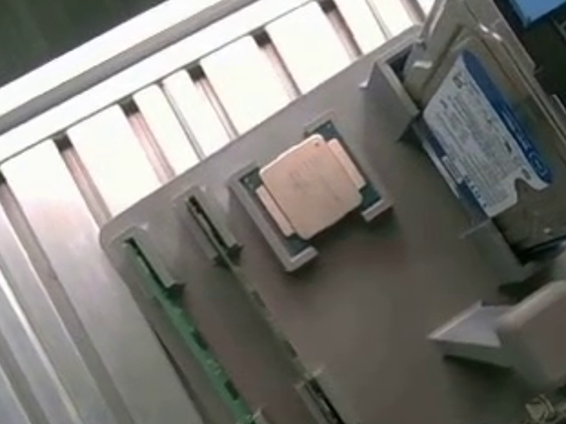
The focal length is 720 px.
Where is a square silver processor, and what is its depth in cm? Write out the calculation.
Location: (313, 188)
Edge pixels: (271, 212), (351, 161)
Apparent span = sqrt((351 - 271)**2 + (212 - 161)**2) = 95 px
True span ~ 4.8 cm
Depth = focal length * true span / apparent span = 720 * 4.8 / 95 = 36.4 cm
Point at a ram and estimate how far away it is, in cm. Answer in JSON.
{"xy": [188, 339], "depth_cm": 34.6}
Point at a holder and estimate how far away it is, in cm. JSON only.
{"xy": [401, 326], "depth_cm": 37.4}
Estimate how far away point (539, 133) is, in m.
0.25
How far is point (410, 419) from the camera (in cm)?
37.2
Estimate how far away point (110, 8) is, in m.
1.24
